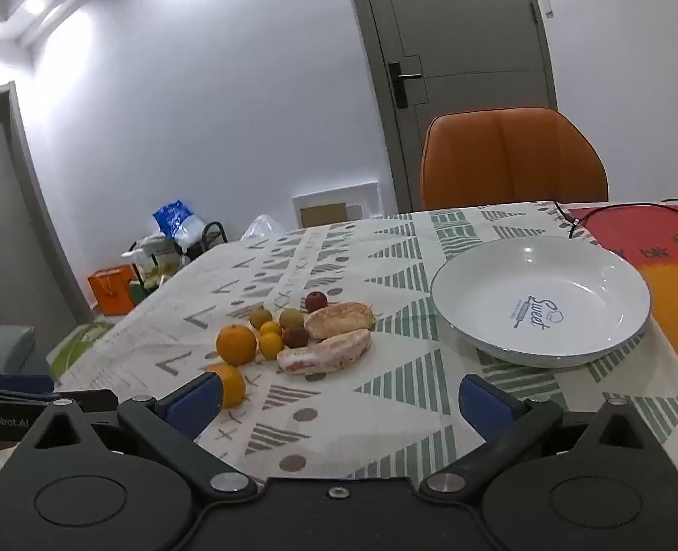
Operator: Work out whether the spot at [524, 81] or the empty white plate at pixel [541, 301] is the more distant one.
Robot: The spot at [524, 81].
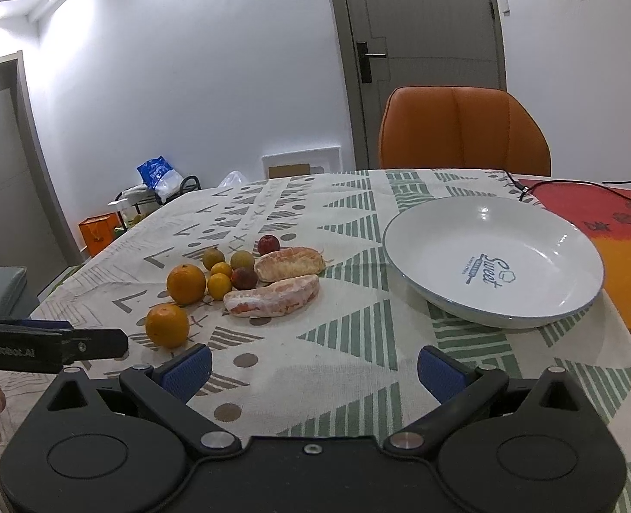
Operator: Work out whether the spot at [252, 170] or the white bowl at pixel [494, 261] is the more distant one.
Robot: The spot at [252, 170].
